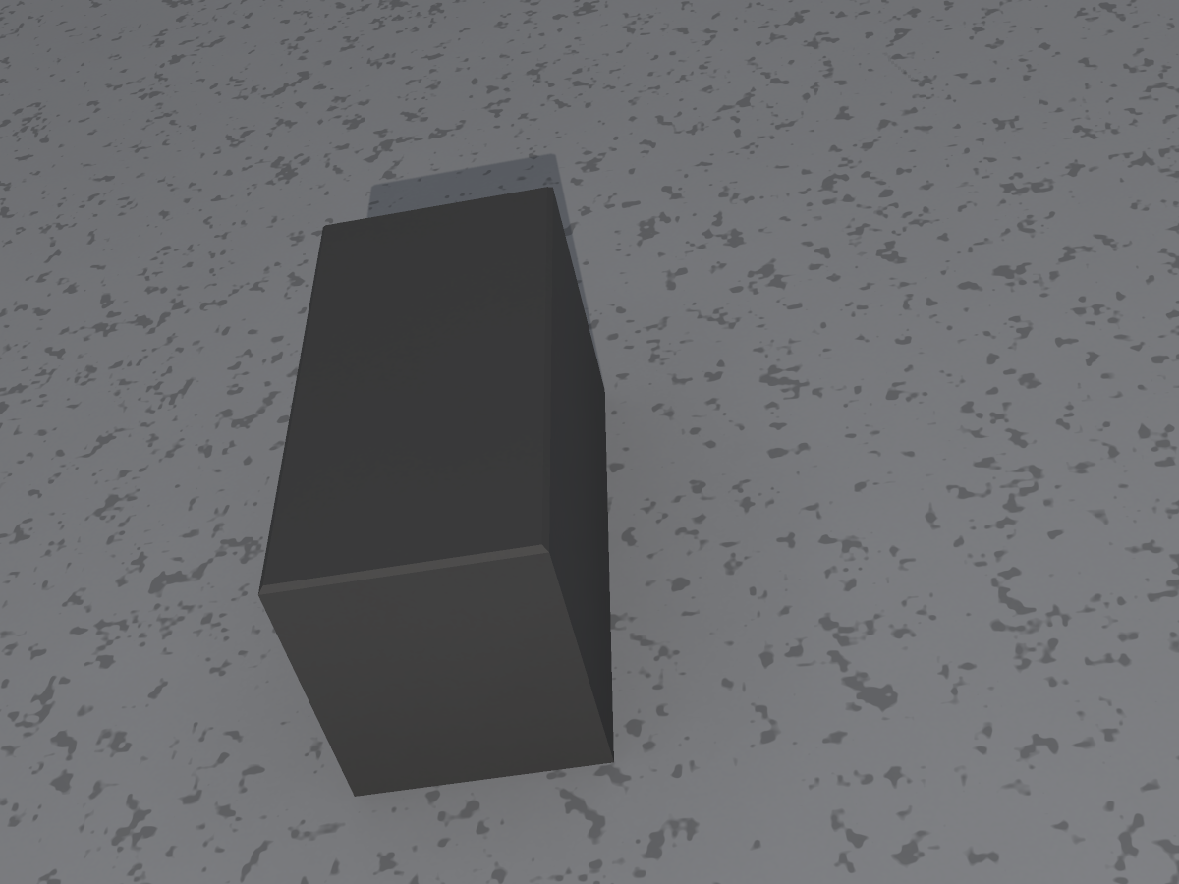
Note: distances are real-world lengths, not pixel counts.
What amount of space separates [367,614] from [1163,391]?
0.457 ft

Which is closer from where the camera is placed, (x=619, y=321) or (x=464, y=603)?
(x=464, y=603)

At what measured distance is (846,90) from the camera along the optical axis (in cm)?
37.4

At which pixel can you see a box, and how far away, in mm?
(447, 501), 235 mm

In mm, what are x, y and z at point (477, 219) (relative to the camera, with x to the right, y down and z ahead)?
(-18, -36, 283)

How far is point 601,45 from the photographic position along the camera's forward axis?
16.09 inches

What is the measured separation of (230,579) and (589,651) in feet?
0.268

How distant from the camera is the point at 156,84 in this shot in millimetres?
438

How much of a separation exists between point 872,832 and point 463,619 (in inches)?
2.47

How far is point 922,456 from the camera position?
0.950 feet

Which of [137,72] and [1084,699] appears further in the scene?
[137,72]

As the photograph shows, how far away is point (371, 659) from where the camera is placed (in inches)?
9.43

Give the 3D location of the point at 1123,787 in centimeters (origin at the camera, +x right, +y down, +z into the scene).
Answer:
(7.2, 4.6, 23.6)

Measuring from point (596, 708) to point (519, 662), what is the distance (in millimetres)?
15

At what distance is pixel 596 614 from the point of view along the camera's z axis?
0.261 m

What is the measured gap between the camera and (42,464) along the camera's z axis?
33.5 centimetres

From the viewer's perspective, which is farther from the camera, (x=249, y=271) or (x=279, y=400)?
(x=249, y=271)

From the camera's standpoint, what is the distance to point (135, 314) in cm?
36.5
